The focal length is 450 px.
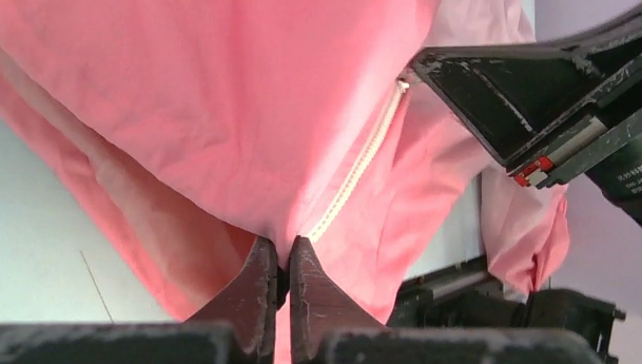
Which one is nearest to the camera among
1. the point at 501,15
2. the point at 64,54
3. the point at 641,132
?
the point at 64,54

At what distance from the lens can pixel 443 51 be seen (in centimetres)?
26.1

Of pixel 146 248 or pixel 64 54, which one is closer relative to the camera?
pixel 64 54

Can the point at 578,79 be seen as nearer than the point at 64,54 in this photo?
No

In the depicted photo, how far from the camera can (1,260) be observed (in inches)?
8.15

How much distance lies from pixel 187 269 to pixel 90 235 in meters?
0.055

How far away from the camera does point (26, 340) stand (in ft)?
0.107

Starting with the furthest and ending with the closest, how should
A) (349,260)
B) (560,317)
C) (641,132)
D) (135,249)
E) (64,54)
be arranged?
(560,317) → (349,260) → (135,249) → (641,132) → (64,54)

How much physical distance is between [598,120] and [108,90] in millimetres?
229

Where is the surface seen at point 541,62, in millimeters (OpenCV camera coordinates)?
(111, -60, 237)

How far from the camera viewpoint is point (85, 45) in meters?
0.197

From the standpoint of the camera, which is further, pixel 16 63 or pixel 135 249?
pixel 135 249

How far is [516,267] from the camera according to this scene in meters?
0.589

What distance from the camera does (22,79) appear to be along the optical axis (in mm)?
206

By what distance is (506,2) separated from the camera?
22.68 inches

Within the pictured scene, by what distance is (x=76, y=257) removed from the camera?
0.765 ft

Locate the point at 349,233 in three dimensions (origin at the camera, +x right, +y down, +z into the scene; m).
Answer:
(0.023, 0.042, 0.373)

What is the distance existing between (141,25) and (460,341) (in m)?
0.204

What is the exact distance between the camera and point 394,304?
1.456ft

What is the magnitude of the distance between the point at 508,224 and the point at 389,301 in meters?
0.227

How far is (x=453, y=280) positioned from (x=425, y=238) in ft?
0.323

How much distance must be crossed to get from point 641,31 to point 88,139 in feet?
0.878

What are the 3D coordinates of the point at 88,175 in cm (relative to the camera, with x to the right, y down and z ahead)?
(-12.2, -0.3, 22.9)
